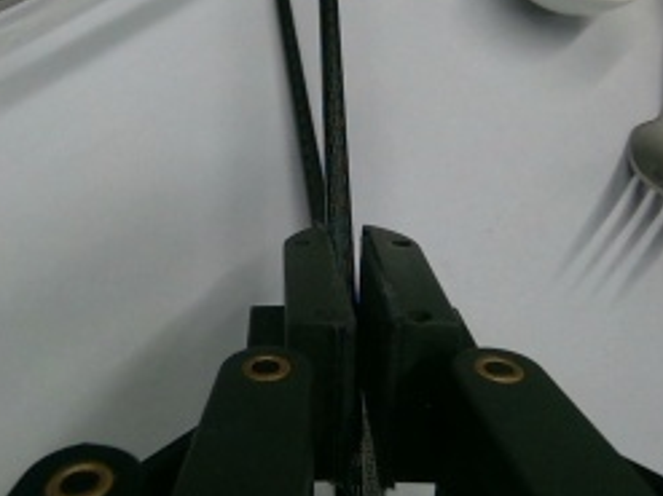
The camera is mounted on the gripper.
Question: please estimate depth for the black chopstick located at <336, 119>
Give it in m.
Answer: 0.127 m

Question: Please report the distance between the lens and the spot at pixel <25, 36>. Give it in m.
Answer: 0.156 m

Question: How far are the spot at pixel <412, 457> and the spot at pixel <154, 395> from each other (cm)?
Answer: 5.9 cm

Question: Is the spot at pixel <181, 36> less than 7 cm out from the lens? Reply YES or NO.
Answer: NO

